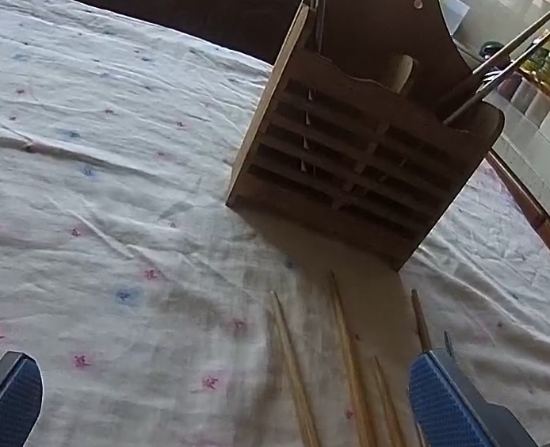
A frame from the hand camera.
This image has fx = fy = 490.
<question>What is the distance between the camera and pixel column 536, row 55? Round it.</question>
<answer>1.40 metres.</answer>
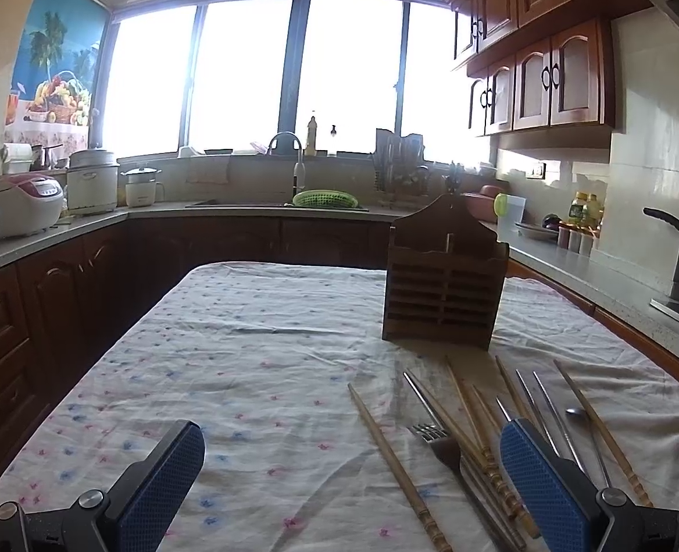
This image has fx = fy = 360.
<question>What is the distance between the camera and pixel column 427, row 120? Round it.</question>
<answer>2.26 metres.</answer>
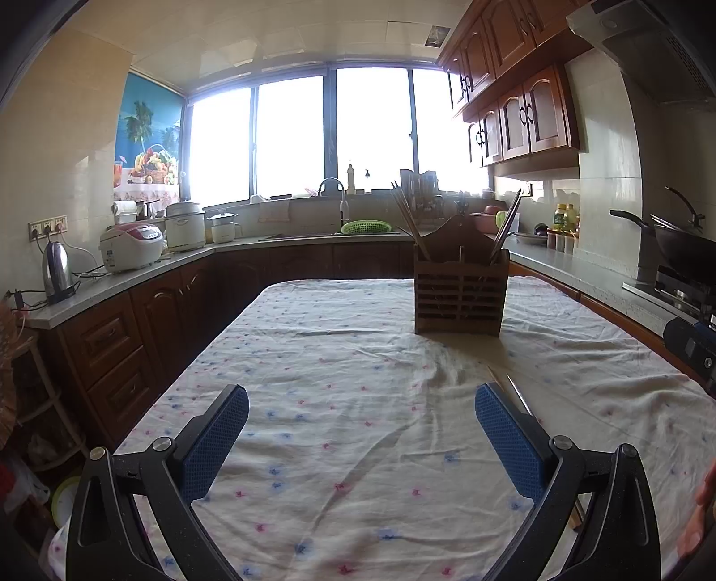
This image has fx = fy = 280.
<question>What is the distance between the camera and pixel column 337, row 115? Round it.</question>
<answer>1.94 metres.</answer>
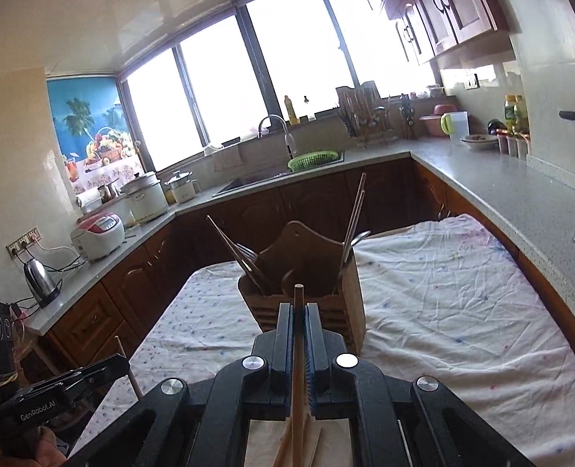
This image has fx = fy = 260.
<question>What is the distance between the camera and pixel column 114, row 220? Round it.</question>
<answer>1.14 metres.</answer>
